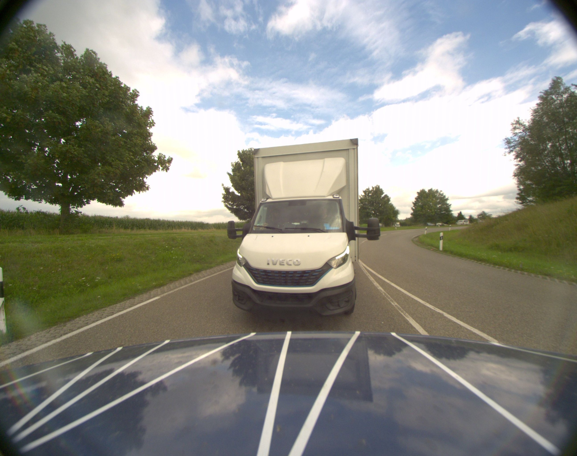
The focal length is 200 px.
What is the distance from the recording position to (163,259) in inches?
324

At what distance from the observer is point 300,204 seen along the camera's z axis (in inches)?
158

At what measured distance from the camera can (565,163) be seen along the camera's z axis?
16313mm

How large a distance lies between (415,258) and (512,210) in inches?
581

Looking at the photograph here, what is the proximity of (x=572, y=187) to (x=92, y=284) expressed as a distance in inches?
1158

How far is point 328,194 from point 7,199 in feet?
52.4

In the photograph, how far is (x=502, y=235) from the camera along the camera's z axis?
13797mm

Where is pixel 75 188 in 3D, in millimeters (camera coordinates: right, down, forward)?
(-12414, -2407, 11734)

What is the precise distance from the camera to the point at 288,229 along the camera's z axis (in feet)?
15.3

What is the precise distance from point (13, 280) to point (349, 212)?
26.6ft

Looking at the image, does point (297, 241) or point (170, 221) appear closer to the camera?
point (297, 241)

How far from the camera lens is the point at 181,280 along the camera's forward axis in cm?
652

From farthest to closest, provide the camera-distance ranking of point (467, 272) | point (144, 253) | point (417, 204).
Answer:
1. point (417, 204)
2. point (144, 253)
3. point (467, 272)

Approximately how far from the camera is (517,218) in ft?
50.0

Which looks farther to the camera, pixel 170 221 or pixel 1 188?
pixel 170 221

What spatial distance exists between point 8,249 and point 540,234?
22302mm

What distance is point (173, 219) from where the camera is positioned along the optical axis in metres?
30.3

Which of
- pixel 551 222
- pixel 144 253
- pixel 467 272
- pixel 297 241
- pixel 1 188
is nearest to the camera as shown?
pixel 297 241

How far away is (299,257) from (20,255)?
7.87 meters

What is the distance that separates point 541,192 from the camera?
17.0m

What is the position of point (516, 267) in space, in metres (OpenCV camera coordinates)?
(9.01, 1.46, 8.06)

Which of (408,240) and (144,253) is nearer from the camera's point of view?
(144,253)

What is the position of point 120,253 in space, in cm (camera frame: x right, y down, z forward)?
(-625, 86, 750)
